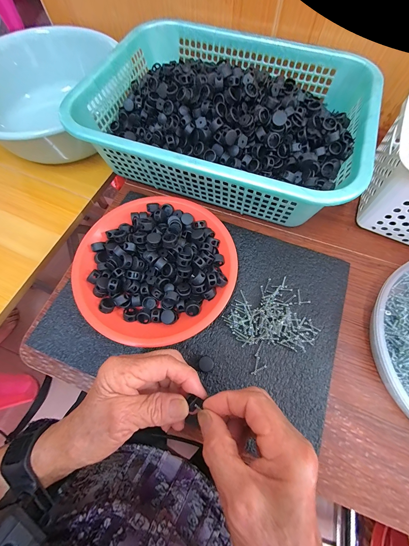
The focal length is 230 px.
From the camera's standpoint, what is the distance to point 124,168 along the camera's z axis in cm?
34.3

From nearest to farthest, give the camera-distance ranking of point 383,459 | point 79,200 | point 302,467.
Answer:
1. point 302,467
2. point 383,459
3. point 79,200

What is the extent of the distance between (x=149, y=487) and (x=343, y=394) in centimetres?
24.7

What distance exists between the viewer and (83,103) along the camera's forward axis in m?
0.316

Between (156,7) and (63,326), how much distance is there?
1.806 feet

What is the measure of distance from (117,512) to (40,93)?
709mm

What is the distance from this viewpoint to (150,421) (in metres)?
0.182

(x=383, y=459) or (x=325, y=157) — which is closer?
(x=383, y=459)

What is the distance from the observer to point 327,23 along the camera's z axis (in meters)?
0.340

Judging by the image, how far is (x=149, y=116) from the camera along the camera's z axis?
334 millimetres

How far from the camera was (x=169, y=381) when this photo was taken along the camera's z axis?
21.7cm

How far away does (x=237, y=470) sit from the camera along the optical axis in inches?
5.66

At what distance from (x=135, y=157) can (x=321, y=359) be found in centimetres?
34.2

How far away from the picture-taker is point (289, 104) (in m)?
0.283

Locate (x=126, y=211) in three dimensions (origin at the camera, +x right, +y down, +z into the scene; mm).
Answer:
(-106, -83, 308)

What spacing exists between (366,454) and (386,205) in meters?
0.284

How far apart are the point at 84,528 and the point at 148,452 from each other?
105 mm

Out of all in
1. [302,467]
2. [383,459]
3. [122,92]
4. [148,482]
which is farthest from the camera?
[122,92]

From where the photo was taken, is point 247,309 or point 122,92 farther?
point 122,92

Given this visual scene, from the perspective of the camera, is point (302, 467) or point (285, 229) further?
point (285, 229)

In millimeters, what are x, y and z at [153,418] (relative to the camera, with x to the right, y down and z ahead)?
(-41, 117, 183)

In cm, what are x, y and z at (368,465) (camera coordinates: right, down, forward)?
(16.9, 19.9, 23.5)

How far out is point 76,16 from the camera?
45.8cm
